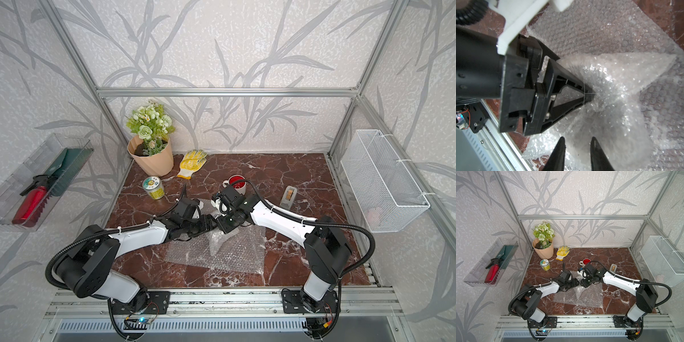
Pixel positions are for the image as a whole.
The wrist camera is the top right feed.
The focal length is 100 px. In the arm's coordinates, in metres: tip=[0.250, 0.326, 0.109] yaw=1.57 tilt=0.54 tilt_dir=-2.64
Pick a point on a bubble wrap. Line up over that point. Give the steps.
Bubble wrap: at (665, 103)
Going straight down, the gripper lands at: (591, 113)
Offset right in the image: about 0.120 m
Offset up in the image: about 0.025 m
Image right, in the arm's axes = (cos(yaw), sin(yaw)) = (cos(1.57), sin(1.57)) = (0.001, 1.000)
Image up, in the arm's axes = (-sin(yaw), cos(yaw)) = (-1.000, 0.001)
Move = offset right * image right + offset up * image up = 0.120 * (0.001, 1.000) + 0.025 * (-1.000, 0.001) = (-0.025, 0.120) m
Goal = tip + move = (0.250, 0.326) + (-0.025, 0.120) = (0.225, 0.446) m
Distance to move = sqrt((-0.025)^2 + 0.120^2) = 0.123 m
Lined up to begin with (within 0.02 m)? 0.123 >= 0.02, so no
